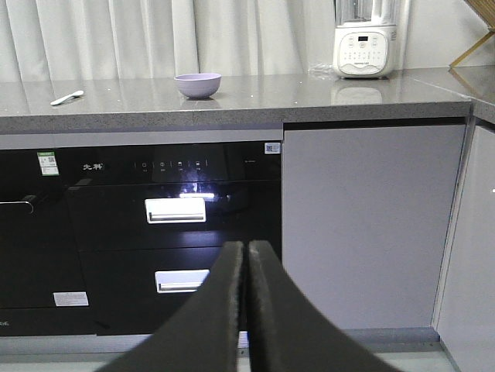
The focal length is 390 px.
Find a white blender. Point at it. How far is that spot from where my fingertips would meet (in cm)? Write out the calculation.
Where the fingertips would meet: pixel (247, 271), depth ≈ 12.0 cm
White blender: pixel (365, 22), depth ≈ 124.8 cm
Forward = object depth - fingertip depth = 124.8 - 12.0 = 112.8 cm
Right of the fingertips ≈ 38.0 cm
Down from the fingertips ≈ -51.9 cm
Straight-line distance = √(forward² + right² + down²) = √(112.8² + 38.0² + (-51.9)²) = 129.9 cm
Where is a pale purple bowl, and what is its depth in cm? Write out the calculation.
Pixel: (195, 85)
Edge pixels: (176, 85), (219, 85)
Size in the image = 219 - 176 = 43 px
Actual size ≈ 11.6 cm
Distance = focal length · actual size / size in the image = 390 · 11.6 / 43 = 105.2 cm
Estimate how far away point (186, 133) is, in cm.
98.4
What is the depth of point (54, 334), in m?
1.243
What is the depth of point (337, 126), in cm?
97.7
